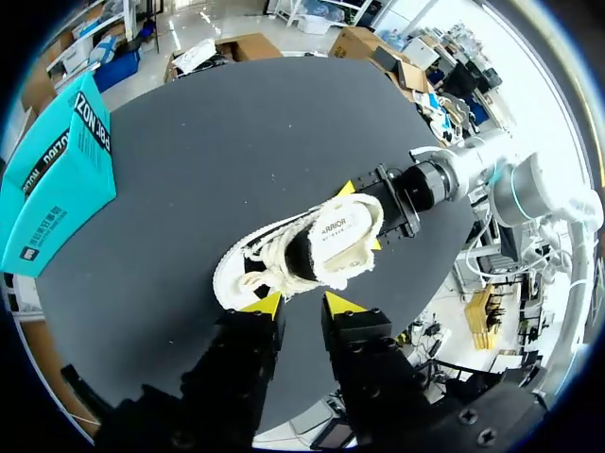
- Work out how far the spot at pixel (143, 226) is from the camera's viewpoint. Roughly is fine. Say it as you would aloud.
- Twenty-two centimetres
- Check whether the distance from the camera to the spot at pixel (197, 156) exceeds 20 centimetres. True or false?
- True
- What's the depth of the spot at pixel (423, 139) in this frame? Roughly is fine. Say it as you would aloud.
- Forty-eight centimetres
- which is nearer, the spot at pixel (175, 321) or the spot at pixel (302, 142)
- The spot at pixel (175, 321)
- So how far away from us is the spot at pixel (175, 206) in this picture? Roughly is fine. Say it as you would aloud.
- Twenty-five centimetres
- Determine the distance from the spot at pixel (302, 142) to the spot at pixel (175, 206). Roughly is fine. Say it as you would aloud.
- Twenty-four centimetres
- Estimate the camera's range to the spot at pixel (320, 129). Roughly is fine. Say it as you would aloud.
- Thirty-six centimetres
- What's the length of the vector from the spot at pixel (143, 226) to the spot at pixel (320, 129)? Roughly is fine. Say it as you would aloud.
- Thirty-five centimetres
